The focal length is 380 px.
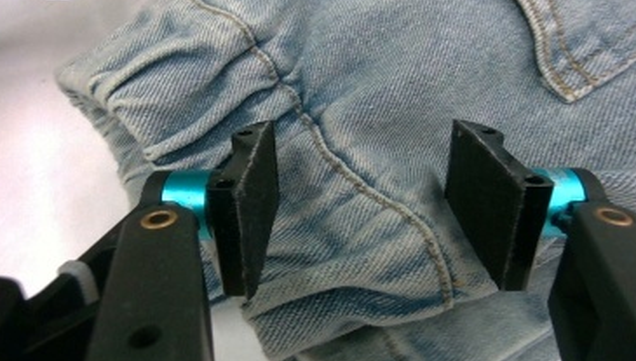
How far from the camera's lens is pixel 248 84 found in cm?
12.2

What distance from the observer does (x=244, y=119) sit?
11.3 cm

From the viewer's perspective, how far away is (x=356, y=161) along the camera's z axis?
115 mm

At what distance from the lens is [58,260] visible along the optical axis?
0.515 ft

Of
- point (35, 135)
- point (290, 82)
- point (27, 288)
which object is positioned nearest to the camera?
point (290, 82)

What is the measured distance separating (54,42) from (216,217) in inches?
9.16

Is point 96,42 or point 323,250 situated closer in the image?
point 323,250

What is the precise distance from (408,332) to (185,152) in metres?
0.080

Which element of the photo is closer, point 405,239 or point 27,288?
point 405,239

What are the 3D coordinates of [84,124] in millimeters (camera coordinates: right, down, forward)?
(-117, -28, 194)

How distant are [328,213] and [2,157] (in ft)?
0.595

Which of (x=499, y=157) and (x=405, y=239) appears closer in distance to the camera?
(x=499, y=157)

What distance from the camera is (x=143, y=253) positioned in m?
0.065

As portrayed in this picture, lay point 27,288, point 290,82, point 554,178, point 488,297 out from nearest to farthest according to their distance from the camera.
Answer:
point 554,178, point 488,297, point 290,82, point 27,288

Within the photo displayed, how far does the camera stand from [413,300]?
0.101 meters

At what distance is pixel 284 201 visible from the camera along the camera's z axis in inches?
4.08

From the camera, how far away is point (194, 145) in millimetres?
110

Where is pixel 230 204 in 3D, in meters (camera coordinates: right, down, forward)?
(-0.017, 0.005, 0.073)

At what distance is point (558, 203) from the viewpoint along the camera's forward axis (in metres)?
0.070

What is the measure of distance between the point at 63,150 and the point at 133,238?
5.97 inches

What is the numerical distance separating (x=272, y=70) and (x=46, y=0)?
0.237 m

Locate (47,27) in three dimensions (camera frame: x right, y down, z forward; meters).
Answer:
(-0.172, -0.098, 0.245)

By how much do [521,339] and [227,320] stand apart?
9.1 centimetres
